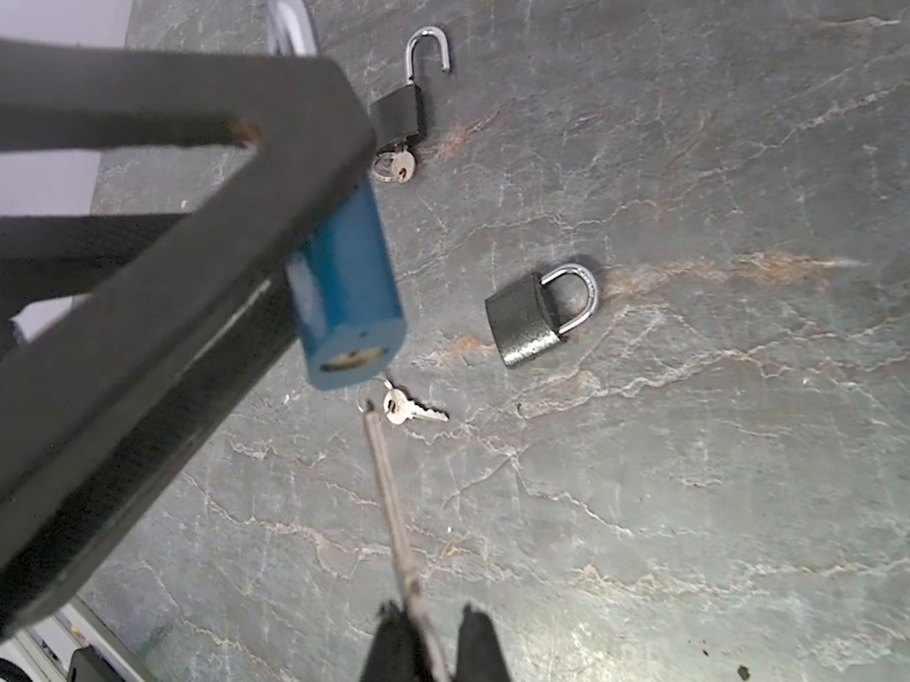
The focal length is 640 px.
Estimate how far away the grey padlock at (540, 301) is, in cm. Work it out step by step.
True size: about 3.1 cm
Edges: (527, 275), (561, 343)
Size in pixels = sqrt((561 - 527)^2 + (343 - 275)^2) = 76 px
Distance from the camera = focal length * true size / size in pixels = 640 * 3.1 / 76 = 26.1 cm
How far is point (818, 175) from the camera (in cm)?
22.7
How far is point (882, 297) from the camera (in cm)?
21.0
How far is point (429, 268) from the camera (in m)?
0.331
